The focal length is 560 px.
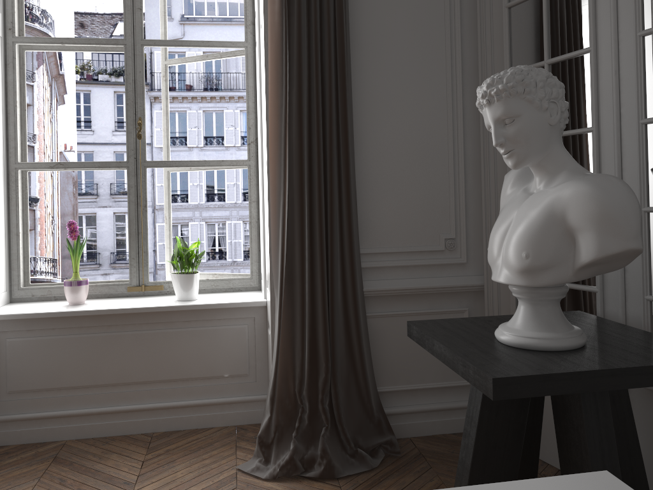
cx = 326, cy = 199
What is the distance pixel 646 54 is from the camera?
6.97 feet

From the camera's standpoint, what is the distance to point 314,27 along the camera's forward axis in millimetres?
2745

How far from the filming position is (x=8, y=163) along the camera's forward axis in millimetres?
3279

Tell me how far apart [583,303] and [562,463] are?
32.2 inches

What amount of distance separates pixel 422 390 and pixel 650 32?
6.49 feet

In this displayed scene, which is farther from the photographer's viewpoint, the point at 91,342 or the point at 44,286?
the point at 44,286

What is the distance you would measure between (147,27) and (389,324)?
471 cm

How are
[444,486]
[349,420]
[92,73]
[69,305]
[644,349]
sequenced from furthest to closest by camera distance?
[92,73] > [69,305] > [349,420] > [444,486] > [644,349]

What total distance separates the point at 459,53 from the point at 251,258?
5.60 feet

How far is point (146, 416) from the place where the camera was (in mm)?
3065

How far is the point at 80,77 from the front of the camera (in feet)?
19.6

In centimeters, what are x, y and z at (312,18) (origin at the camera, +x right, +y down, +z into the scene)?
(-7, -88, 276)

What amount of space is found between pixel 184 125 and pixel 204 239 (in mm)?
1286

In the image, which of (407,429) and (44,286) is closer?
(407,429)

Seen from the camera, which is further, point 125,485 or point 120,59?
point 120,59

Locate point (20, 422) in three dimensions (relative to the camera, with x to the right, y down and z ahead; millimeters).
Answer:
(-1609, 1169, 2960)

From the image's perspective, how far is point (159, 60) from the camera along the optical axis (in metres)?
6.20

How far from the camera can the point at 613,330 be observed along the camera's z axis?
6.58ft

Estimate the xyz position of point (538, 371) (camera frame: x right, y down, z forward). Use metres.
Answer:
(0.58, 0.47, 1.55)

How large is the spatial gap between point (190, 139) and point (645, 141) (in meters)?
4.97

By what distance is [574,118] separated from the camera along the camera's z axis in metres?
2.43

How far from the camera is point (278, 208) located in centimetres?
274

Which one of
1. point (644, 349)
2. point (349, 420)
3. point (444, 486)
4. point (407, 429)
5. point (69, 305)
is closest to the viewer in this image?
point (644, 349)
